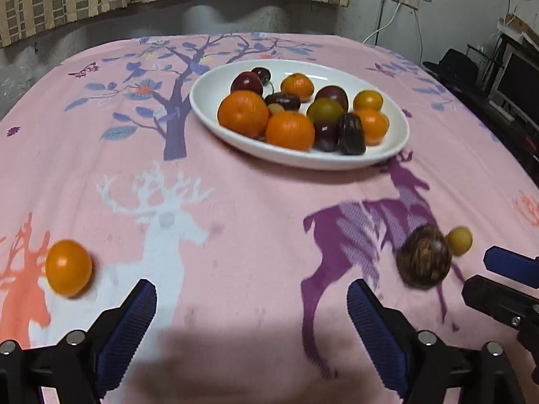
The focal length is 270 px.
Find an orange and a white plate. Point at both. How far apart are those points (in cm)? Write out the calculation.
Orange: pixel (243, 113), depth ≈ 21.6 cm
White plate: pixel (212, 87), depth ≈ 30.7 cm
Gap in the image plane ≈ 8.3 cm
Depth gap = 30.7 − 21.6 = 9.1 cm
Distance = √(gap in the image plane² + depth gap²) = √(8.3² + 9.1²) = 12.3 cm
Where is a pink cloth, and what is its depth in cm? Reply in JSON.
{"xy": [231, 396], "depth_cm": 12.2}
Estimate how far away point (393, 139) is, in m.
0.261
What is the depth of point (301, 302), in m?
0.163
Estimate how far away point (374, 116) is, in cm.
24.8
